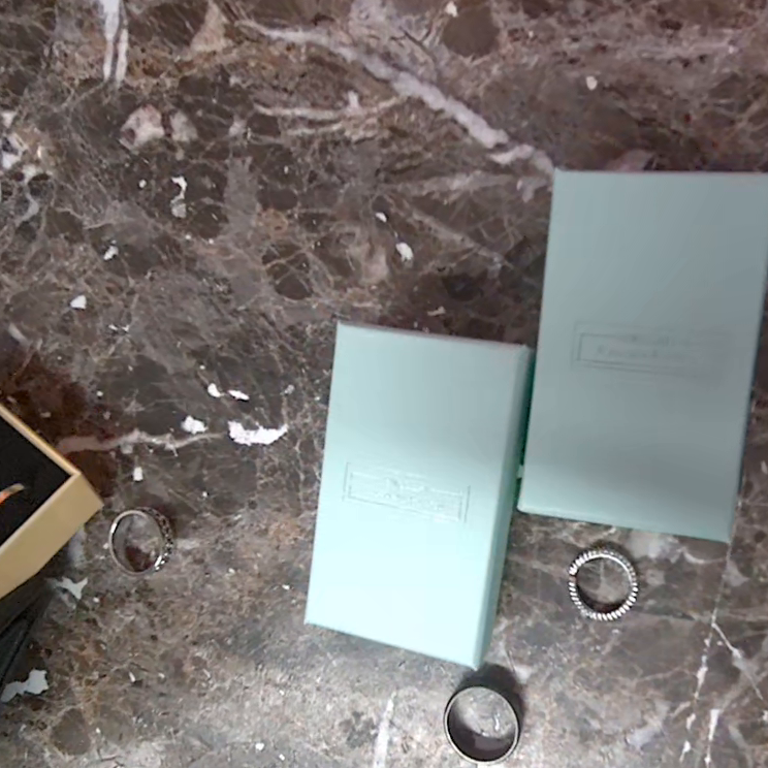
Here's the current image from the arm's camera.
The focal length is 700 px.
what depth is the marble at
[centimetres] 23.6
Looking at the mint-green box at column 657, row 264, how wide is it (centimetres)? 5.0
